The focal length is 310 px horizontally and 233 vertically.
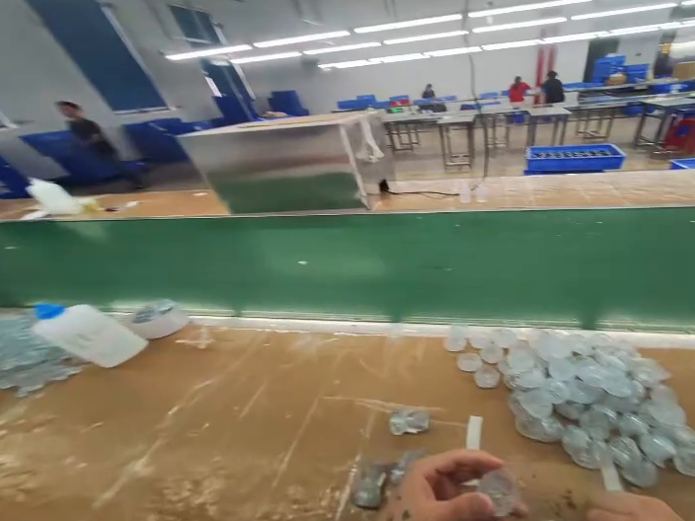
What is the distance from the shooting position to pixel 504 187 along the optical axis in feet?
3.31

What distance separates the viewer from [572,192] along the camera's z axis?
908 mm

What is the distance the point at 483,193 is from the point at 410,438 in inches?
36.51

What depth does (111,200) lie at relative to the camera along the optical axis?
78.61 inches

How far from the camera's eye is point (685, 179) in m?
0.80

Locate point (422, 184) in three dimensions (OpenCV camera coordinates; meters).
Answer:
(0.307, -0.417, 1.218)

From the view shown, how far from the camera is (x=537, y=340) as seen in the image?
45.0 cm

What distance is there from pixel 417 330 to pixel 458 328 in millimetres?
77

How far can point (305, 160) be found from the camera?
1.11m

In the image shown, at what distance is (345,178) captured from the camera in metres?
1.10

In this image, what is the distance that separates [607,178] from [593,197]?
0.22 metres

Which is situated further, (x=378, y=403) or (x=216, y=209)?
(x=216, y=209)

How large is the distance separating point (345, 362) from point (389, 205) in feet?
2.65

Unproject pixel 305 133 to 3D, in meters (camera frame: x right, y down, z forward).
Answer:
(-0.125, -0.552, 1.049)

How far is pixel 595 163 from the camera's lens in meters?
1.65

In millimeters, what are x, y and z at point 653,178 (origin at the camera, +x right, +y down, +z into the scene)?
(1125, -401, 856)

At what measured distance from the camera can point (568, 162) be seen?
167.1 centimetres

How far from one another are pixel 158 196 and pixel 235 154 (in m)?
0.93

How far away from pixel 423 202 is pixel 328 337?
748 mm
